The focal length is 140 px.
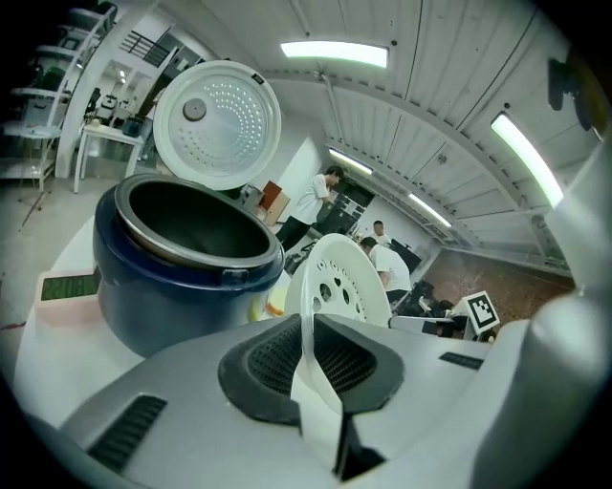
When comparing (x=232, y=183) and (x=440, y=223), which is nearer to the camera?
(x=232, y=183)

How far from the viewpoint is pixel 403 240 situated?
13.955 feet

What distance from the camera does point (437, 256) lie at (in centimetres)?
387.5

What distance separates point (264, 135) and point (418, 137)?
2.632 m

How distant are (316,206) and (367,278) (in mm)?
1659

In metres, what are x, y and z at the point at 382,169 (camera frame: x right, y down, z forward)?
(1.834, -1.833, 3.074)

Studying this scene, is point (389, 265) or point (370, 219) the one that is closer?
point (389, 265)

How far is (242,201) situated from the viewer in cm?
297.0

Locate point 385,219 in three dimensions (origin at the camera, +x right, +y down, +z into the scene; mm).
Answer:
(2573, -817, 4342)

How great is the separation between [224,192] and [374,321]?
3.002 meters

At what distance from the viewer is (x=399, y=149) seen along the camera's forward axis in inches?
85.85

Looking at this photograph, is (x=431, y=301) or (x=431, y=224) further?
(x=431, y=224)

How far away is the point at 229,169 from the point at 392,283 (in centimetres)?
161.2

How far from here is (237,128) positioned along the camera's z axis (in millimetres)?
243

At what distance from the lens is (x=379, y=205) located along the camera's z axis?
14.336ft

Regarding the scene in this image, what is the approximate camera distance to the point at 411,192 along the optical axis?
2.802 meters

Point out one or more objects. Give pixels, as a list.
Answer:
- dark pot (192, 215)
- cooker (163, 307)

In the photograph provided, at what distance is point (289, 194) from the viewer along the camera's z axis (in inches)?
143.32
